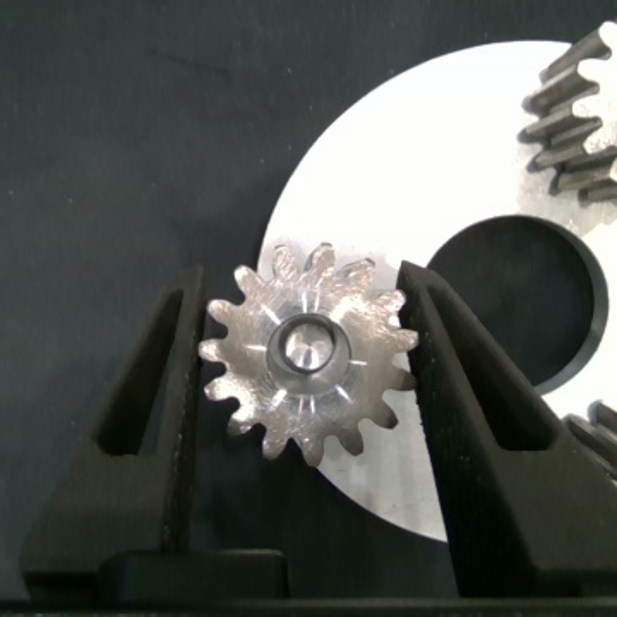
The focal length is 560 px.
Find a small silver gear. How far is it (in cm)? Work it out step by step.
Pixel: (314, 341)
Edges: (294, 440), (325, 243)
Apparent size = sqrt((325 - 294)**2 + (440 - 243)**2) = 199 px
Physical size ~ 3.7 cm
Distance = focal length * physical size / apparent size = 560 * 3.7 / 199 = 10.4 cm
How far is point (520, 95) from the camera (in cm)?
13.8
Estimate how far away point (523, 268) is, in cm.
15.2
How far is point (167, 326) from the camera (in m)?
0.106
